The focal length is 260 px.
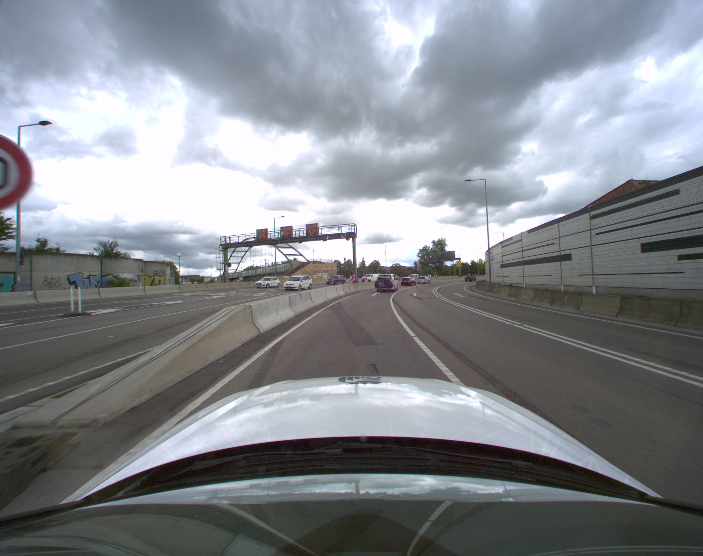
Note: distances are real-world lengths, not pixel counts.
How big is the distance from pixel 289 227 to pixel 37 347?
27.8 metres

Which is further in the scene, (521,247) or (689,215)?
(521,247)

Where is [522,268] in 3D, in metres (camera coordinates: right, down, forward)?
(13.30, -0.66, 21.10)

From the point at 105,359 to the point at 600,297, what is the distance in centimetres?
1650

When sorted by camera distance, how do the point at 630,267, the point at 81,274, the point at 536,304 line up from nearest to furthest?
1. the point at 630,267
2. the point at 536,304
3. the point at 81,274

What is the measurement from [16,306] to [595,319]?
2947 cm

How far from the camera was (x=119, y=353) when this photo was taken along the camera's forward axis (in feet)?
18.6

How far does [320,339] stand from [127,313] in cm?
1141

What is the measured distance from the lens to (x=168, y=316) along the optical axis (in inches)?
437

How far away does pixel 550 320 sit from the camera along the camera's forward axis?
947cm

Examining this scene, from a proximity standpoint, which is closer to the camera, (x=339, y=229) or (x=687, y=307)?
(x=687, y=307)

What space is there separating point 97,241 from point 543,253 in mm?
40664

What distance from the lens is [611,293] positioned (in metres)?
12.3

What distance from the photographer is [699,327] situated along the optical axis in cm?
751

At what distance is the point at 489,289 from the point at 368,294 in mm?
12210

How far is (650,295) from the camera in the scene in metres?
10.5

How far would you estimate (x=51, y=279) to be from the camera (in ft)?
70.8

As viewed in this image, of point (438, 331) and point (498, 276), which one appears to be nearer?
point (438, 331)

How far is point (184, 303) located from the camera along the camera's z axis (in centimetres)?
1628

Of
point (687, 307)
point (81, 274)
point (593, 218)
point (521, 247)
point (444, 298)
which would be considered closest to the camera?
point (687, 307)

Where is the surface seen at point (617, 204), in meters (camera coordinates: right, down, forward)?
(11.64, -3.17, 11.73)

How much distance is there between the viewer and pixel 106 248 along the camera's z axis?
26541 millimetres

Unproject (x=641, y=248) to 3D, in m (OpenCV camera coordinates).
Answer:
(11.65, -1.13, 10.76)
